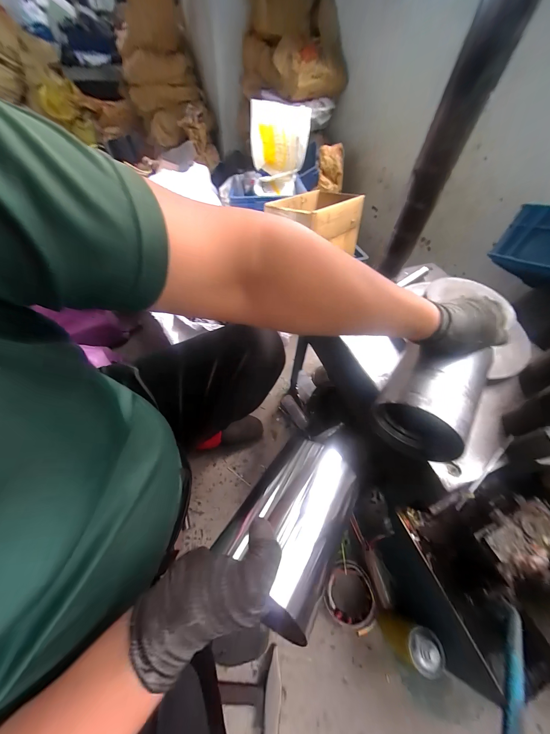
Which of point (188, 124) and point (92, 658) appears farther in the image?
point (188, 124)

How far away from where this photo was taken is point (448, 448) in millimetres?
361

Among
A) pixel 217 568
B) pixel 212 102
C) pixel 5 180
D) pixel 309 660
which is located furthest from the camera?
pixel 212 102

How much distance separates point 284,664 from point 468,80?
3.576 feet

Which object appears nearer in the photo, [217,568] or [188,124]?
[217,568]

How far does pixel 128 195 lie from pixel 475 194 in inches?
47.61

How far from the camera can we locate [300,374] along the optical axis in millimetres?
836

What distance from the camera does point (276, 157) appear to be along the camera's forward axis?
0.960 m

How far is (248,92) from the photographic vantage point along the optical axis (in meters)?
1.459

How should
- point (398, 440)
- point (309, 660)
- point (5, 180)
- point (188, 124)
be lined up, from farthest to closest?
point (188, 124), point (309, 660), point (398, 440), point (5, 180)

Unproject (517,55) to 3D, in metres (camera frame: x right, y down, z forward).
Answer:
(0.607, -0.781, 0.628)

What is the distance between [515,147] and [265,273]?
3.621 ft

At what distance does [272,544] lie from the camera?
21.4 centimetres

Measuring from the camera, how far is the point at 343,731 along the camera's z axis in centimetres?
50.0

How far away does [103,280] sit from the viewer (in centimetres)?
14.9

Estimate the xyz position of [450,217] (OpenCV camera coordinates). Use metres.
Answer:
(0.691, -0.592, 0.988)

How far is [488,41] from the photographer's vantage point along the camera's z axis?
0.307 metres

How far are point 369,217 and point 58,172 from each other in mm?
1460

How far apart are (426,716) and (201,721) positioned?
59.3cm

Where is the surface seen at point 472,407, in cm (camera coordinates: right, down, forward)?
(25.3, 5.2, 32.1)

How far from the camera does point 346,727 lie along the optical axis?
503mm

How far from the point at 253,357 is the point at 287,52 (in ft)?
4.768

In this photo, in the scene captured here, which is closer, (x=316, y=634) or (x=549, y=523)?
(x=549, y=523)
